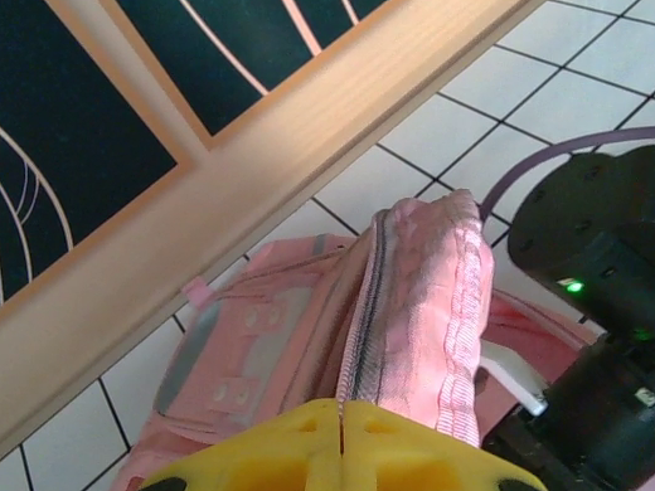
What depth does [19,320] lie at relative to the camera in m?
0.48

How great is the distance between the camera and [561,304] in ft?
1.32

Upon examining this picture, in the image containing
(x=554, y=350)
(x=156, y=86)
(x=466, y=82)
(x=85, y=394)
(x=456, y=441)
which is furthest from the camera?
(x=466, y=82)

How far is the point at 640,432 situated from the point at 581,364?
0.122ft

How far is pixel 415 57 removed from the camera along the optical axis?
605 millimetres

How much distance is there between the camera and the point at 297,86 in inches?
20.93

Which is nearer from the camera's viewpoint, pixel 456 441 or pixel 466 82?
pixel 456 441

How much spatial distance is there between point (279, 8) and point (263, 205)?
212 millimetres

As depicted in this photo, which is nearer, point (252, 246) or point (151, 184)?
point (151, 184)

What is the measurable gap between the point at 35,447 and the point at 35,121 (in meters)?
0.33

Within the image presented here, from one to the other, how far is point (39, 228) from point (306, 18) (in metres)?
0.33

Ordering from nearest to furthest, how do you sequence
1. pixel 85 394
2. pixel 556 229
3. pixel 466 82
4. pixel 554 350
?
pixel 556 229, pixel 554 350, pixel 85 394, pixel 466 82

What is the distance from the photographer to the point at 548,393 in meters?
0.24

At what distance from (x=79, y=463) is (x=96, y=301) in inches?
6.20

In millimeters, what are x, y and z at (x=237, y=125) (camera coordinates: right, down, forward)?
(-93, -124, 515)

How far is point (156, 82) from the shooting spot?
44.5cm

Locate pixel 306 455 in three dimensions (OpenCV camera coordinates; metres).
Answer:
(-0.003, 0.030, 0.071)

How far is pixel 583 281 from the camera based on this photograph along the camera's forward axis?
0.19 metres

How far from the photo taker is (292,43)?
504mm

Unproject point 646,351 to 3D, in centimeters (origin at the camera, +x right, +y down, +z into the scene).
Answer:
(13.5, 4.5, 20.8)

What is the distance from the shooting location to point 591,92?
51.9 cm

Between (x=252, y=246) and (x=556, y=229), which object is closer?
(x=556, y=229)

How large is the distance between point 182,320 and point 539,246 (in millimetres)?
416
